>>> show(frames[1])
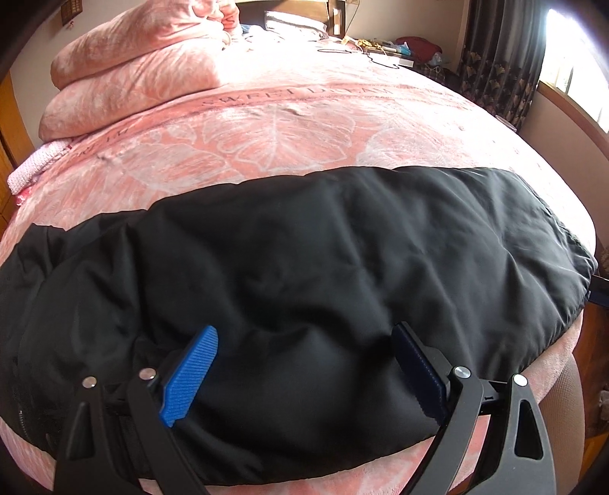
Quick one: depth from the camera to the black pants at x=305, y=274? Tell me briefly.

That's 128 mm.

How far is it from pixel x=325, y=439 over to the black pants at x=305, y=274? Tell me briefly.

Straight line: 87 mm.

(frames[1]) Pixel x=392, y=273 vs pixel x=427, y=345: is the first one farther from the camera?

yes

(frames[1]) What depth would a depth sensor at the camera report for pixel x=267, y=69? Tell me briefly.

Estimated at 531 mm.

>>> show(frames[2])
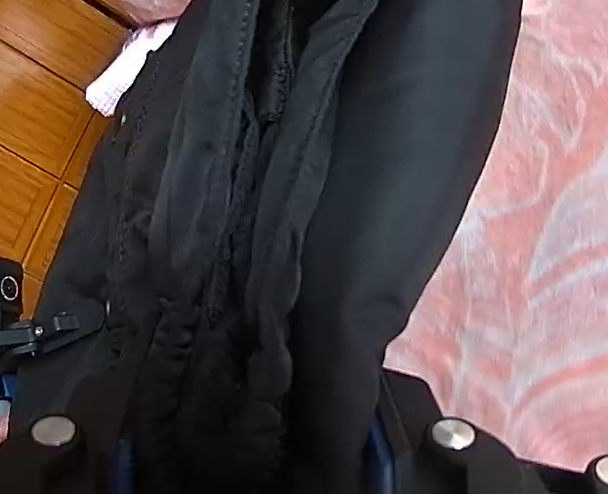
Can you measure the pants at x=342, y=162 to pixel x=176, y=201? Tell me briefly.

Approximately 32 mm.

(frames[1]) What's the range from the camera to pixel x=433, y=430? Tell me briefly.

I'd estimate 79 mm.

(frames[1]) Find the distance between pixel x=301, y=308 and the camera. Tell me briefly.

It's 120 mm away.

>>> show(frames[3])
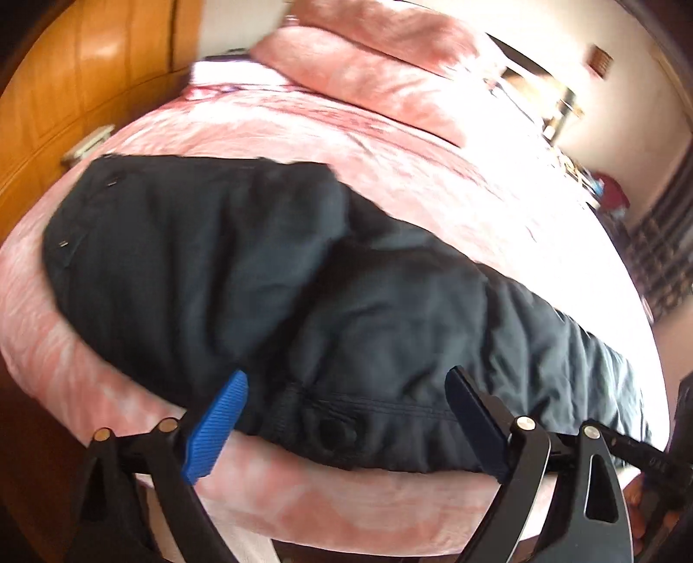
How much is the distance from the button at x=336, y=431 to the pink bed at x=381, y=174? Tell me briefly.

Estimated: 346 mm.

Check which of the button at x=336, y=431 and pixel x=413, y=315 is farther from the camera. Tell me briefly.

Looks like pixel x=413, y=315.

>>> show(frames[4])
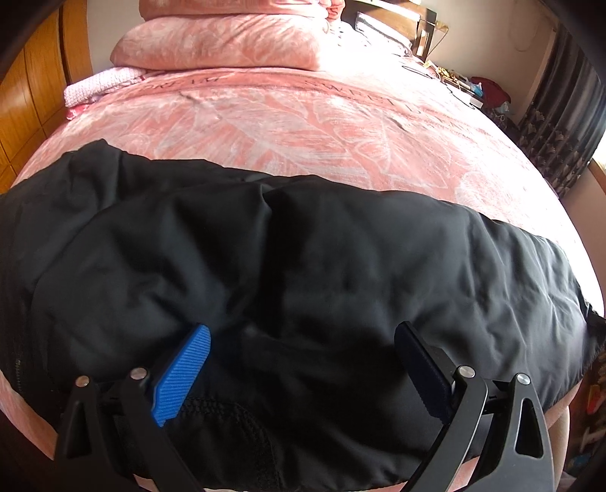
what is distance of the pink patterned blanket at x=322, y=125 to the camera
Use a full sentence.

The camera is 256 mm from the pink patterned blanket at x=322, y=125.

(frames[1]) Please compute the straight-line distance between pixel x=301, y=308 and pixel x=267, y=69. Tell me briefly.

It's about 735 mm.

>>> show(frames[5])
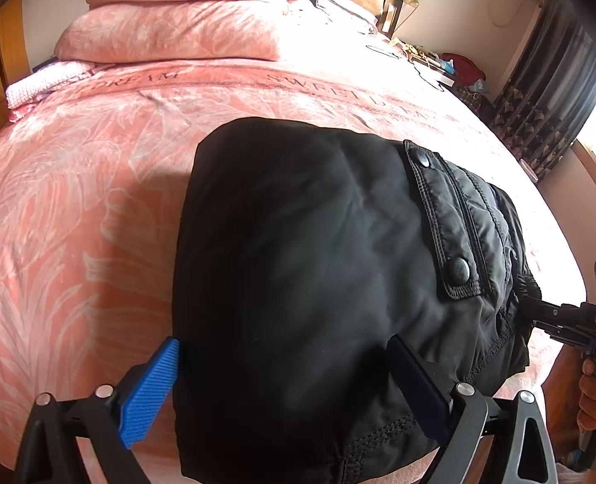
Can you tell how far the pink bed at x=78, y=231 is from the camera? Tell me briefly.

The depth is 173 mm.

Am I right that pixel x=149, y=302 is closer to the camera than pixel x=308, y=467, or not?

no

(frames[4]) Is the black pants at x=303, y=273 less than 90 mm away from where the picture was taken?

no

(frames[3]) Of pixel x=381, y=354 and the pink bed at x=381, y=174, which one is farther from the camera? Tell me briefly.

The pink bed at x=381, y=174 is the more distant one.

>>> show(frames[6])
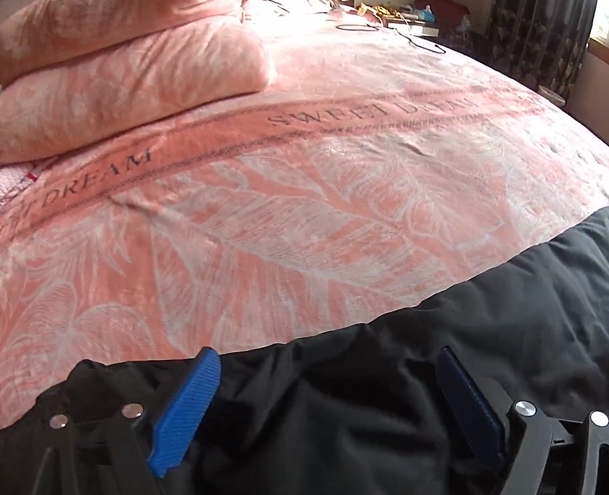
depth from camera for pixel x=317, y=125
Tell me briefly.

Its depth is about 387 mm.

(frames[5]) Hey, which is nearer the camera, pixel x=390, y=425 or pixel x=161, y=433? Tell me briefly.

Pixel x=390, y=425, it seems.

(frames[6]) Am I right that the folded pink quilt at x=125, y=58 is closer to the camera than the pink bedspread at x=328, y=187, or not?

no

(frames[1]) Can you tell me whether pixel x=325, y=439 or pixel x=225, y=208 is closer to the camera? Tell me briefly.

Pretty sure it's pixel x=325, y=439.

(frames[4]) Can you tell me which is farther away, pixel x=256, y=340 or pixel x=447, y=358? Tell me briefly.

Pixel x=256, y=340 is more distant.

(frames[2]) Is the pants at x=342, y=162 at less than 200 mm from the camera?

yes

